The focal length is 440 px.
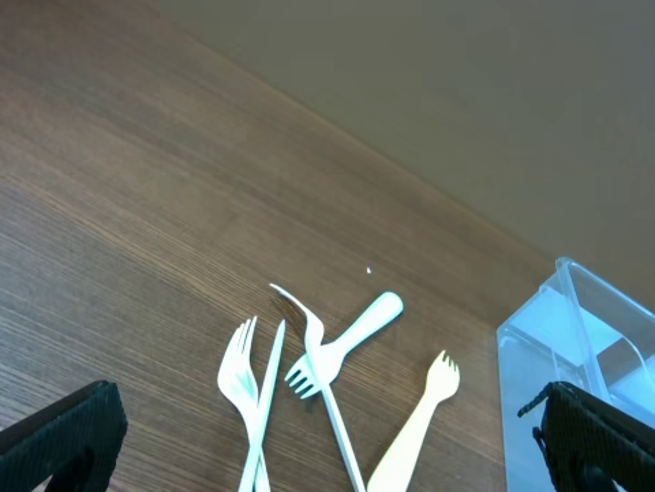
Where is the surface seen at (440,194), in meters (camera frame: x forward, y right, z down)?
(0.627, 0.160, -0.073)

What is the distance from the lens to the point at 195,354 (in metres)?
0.272

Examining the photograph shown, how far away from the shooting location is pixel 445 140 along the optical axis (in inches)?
23.02

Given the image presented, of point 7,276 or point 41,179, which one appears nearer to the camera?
point 7,276

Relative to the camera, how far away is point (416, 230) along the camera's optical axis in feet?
1.701

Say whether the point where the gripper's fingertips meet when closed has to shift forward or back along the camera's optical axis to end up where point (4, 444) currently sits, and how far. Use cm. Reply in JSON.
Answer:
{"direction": "back", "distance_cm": 2.9}

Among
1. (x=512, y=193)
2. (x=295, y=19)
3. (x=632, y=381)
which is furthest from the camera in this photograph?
(x=512, y=193)

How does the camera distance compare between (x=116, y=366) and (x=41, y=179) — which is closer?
(x=116, y=366)

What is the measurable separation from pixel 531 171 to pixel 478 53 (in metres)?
0.171

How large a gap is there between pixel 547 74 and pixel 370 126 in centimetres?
22.1

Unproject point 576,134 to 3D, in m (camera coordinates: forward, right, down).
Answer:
(0.540, 0.309, -0.138)

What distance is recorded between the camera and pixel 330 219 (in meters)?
0.448

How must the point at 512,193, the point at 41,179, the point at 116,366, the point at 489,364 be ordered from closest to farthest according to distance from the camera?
the point at 116,366
the point at 41,179
the point at 489,364
the point at 512,193

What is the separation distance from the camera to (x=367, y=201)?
50.9 cm

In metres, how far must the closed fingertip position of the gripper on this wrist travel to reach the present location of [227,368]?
0.193

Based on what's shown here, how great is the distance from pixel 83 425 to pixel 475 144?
0.575m

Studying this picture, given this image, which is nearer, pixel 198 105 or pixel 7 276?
pixel 7 276

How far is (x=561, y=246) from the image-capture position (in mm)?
633

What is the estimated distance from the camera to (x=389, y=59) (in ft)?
1.777

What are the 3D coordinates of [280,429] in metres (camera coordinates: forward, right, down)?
(0.264, -0.028, 0.109)

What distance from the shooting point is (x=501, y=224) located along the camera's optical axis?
2.085 ft

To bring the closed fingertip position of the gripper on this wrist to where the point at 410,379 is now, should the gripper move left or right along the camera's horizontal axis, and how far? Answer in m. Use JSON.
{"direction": "right", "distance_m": 0.064}

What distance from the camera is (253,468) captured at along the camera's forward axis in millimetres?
236

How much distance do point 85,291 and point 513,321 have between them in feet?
1.214

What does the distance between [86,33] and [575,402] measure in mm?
551

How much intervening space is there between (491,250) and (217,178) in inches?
14.44

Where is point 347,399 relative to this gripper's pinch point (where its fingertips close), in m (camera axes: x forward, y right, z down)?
(0.207, 0.013, 0.071)
